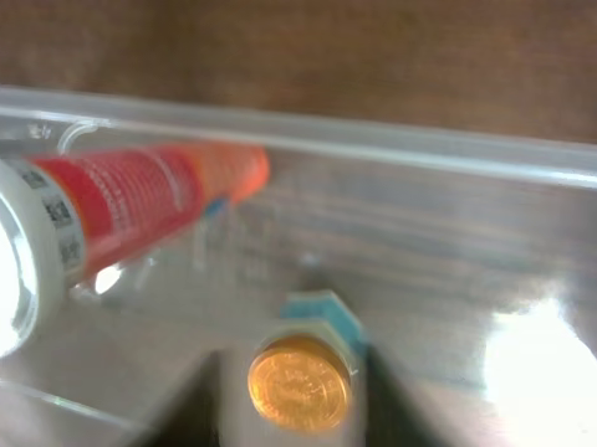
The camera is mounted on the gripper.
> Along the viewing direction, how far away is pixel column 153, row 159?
3.9 in
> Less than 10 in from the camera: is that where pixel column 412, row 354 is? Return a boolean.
True
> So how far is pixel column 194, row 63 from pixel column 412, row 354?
6.8 in
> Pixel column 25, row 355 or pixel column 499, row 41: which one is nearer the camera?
Pixel column 499, row 41
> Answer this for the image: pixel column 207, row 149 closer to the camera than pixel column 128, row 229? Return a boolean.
False
